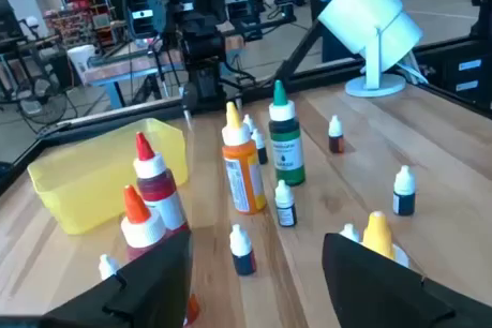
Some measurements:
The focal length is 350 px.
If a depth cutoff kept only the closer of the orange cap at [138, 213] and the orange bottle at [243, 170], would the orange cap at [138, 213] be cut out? No.
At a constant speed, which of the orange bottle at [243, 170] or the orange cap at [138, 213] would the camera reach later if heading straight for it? The orange bottle.
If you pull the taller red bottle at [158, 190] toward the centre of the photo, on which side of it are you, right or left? Right.
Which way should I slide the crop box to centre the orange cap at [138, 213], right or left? Left.
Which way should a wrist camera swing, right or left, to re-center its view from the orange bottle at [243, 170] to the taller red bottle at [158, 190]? Left.
